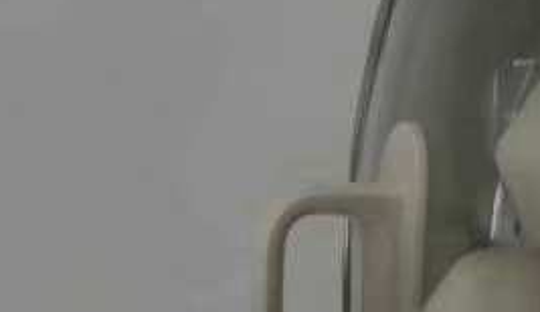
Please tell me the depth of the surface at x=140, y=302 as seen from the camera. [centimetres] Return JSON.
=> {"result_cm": 49.5}
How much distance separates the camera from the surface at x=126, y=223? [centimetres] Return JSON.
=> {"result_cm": 49.6}
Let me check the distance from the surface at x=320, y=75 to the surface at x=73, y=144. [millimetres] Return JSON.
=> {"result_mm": 193}
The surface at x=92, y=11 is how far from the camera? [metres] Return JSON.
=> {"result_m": 0.498}
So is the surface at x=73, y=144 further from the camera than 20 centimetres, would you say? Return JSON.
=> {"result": true}
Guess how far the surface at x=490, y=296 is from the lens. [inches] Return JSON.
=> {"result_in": 10.9}
